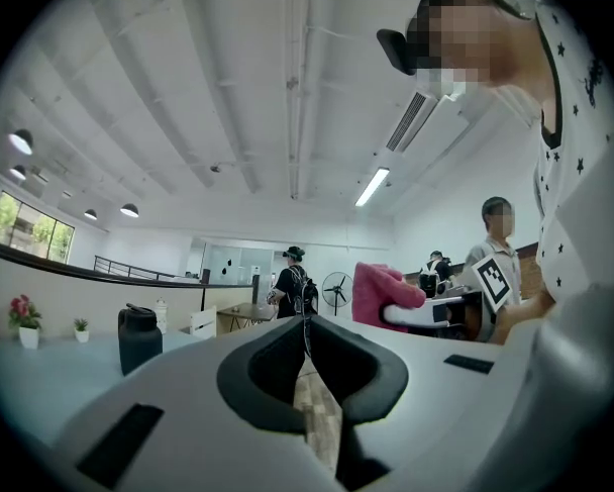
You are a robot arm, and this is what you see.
The range from the camera to the cloth seen at (377,294) is 15 cm.
The camera sees pixel (171,302) at a depth of 78 cm.
In this photo, of pixel (342,180) and pixel (430,146), the more distant one is pixel (342,180).
Measured from the camera, the farther of pixel (263,140) and pixel (271,159) is pixel (271,159).
